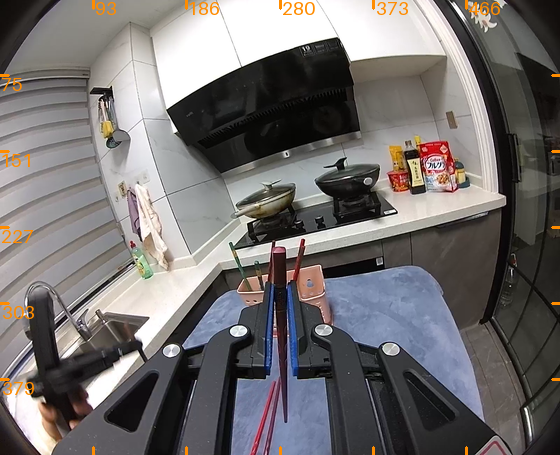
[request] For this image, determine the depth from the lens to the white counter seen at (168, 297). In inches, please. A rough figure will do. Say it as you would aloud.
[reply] Twenty-nine inches
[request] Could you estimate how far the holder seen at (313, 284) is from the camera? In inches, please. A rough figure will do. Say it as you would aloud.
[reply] Nineteen inches
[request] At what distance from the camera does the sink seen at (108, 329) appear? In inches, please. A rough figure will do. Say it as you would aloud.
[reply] Twenty-six inches
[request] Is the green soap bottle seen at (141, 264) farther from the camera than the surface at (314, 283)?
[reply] Yes
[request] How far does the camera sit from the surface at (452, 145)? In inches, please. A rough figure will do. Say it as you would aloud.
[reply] Thirty-four inches
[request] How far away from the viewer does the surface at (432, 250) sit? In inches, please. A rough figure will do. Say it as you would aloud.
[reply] Twenty-eight inches
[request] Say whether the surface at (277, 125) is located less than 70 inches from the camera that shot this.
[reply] Yes
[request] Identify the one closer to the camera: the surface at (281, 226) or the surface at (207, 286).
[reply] The surface at (207, 286)
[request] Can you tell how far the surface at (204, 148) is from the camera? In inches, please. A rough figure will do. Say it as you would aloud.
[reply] Forty-five inches
